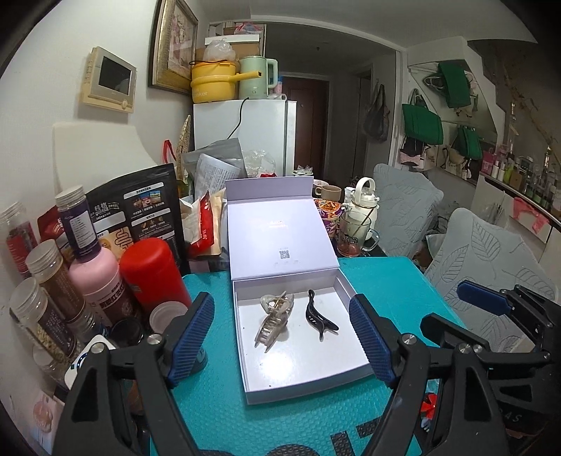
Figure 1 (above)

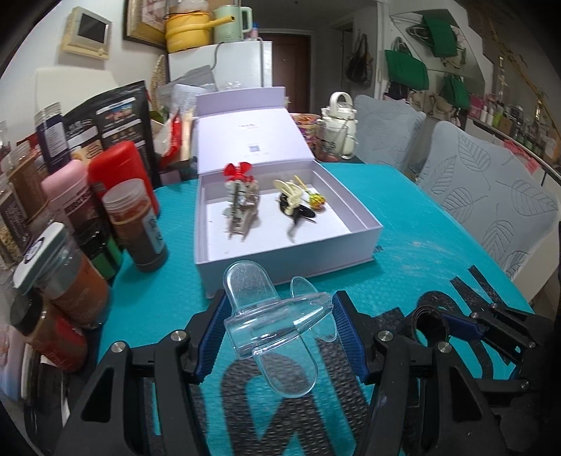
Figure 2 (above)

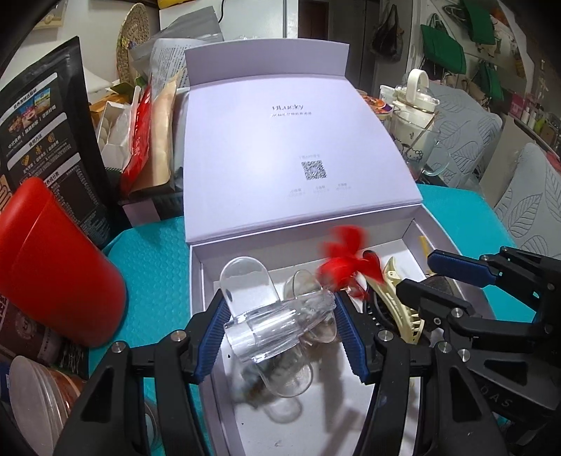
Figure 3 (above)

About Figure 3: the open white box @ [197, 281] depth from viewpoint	14.4 centimetres.
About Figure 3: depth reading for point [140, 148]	17.0 centimetres.
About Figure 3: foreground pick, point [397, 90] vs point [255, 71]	Point [255, 71].
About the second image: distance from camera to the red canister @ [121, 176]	26.2 centimetres.
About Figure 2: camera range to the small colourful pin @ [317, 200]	35.0 centimetres.
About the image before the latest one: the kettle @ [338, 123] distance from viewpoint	52.3 centimetres.
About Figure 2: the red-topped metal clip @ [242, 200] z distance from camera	32.7 centimetres.
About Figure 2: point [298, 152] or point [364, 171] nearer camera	Point [298, 152].
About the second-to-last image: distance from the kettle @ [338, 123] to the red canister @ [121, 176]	53.6 centimetres.
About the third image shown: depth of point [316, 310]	10.0 centimetres.
